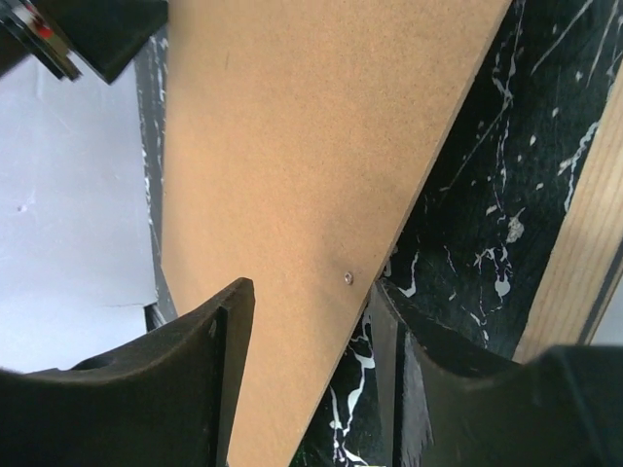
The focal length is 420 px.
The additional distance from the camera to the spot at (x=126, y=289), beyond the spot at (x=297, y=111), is 37.4 cm.
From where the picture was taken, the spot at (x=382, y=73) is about 15.3 cm away.
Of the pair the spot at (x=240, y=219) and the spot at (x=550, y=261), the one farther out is the spot at (x=240, y=219).
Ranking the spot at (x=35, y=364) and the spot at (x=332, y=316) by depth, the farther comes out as the spot at (x=35, y=364).
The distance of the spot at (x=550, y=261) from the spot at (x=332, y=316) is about 10.8 cm.
